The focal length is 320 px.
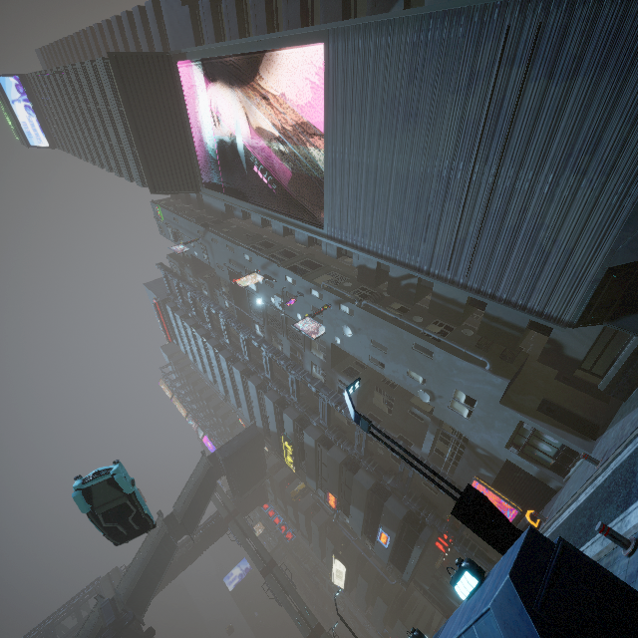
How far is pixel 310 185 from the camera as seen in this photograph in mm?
34031

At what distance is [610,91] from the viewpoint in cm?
837

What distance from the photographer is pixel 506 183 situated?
35.8ft

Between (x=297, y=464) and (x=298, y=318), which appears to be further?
(x=297, y=464)

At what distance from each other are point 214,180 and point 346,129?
2000 centimetres

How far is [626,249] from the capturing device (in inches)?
372

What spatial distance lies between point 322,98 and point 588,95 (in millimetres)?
33936

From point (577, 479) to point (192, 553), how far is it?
173 feet

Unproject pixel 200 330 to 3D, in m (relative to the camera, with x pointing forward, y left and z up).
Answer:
(41.44, 15.34, -1.49)

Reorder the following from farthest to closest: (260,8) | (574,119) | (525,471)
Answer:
(260,8) > (525,471) > (574,119)

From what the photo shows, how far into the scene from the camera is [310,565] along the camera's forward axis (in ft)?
240

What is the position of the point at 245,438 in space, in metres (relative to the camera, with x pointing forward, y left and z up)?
(39.31, 9.03, -14.68)

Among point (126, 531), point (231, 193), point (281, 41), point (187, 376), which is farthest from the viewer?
point (187, 376)

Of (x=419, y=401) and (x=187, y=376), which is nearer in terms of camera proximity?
(x=419, y=401)

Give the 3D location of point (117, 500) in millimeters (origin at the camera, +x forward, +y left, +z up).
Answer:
(12023, 7609, -6857)

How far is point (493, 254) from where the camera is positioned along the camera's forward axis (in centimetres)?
1220

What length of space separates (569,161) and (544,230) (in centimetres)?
209

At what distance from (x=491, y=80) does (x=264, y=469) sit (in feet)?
158

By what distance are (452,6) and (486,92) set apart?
273 cm

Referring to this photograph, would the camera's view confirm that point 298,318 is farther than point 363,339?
Yes

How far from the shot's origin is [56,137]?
45.3 metres

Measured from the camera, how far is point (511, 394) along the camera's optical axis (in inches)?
670

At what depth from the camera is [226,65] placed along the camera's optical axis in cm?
4203
